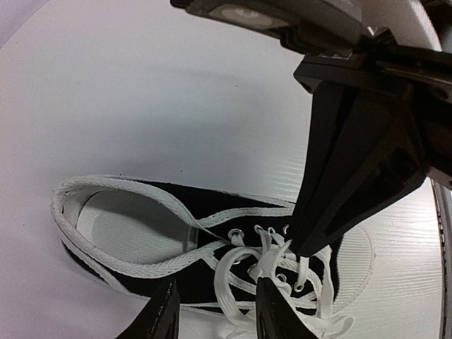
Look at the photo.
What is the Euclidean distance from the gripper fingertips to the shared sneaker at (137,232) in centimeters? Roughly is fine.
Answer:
Around 8 centimetres
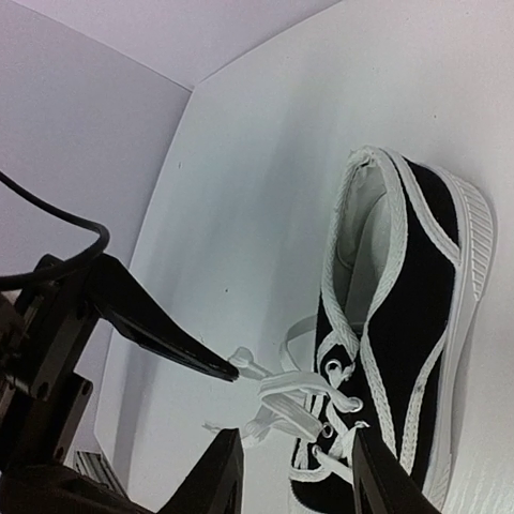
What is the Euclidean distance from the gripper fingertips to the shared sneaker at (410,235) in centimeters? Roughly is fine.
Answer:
Around 9 centimetres
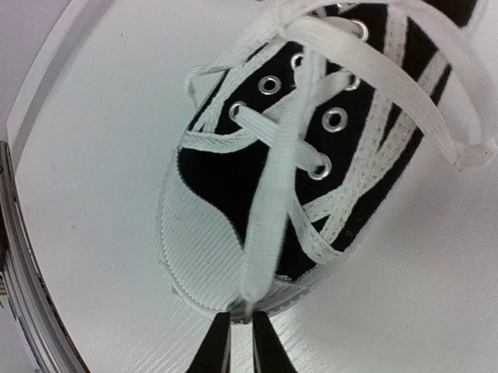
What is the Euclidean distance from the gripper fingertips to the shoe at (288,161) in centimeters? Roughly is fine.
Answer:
Around 6 centimetres
